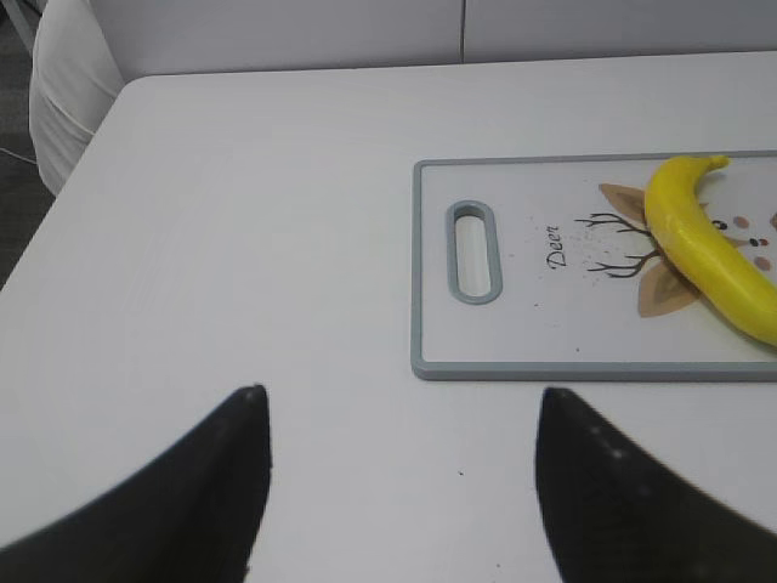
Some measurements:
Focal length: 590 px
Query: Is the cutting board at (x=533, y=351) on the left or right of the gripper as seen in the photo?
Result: right
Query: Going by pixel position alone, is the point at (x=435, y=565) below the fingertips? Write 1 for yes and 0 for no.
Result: 1
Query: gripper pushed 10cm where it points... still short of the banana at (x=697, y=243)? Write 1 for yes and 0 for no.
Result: 1
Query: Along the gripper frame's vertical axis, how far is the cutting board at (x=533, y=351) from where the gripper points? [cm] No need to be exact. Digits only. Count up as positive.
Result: -12
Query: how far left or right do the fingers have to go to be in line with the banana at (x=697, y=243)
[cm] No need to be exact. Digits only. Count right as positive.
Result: +21
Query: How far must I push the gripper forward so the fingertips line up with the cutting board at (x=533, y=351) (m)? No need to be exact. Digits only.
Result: 0.26
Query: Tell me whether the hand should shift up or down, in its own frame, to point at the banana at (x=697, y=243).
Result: down
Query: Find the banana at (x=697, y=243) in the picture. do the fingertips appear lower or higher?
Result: lower
